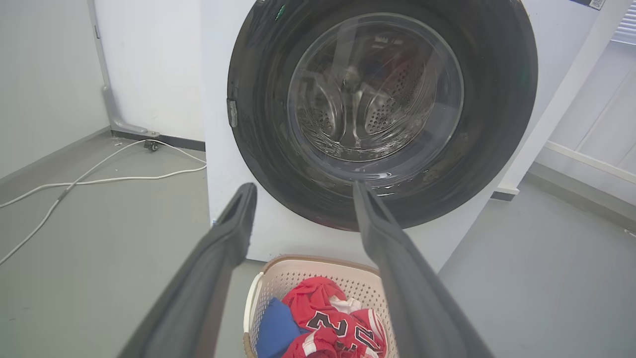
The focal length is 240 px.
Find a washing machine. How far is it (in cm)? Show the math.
Pixel: (374, 91)
Edges: (205, 135), (523, 135)
Span in pixels = 523 − 205 = 318 px
Actual span ≈ 56.0 cm
Distance from the camera = focal length × actual span / span in pixels = 240 × 56.0 / 318 = 42.3 cm
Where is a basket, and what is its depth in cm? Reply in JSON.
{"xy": [290, 269], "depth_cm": 55.5}
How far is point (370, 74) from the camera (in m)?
0.43
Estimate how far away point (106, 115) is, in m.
1.06
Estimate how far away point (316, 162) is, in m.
0.51
